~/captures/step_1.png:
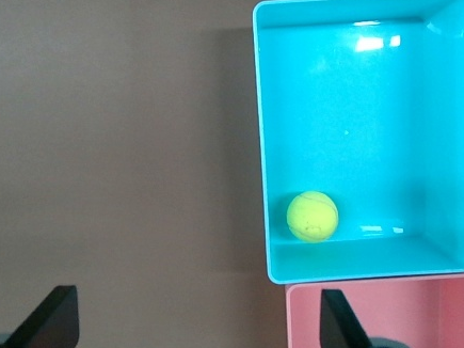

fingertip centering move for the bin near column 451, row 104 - right by 28.0 cm, up by 7.4 cm
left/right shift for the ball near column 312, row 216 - right by 11.6 cm
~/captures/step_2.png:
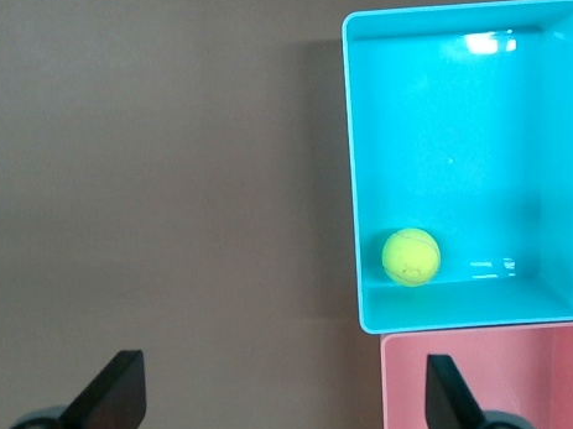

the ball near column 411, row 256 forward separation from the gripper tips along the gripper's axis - 35.4 cm
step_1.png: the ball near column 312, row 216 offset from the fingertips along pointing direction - 34.1 cm
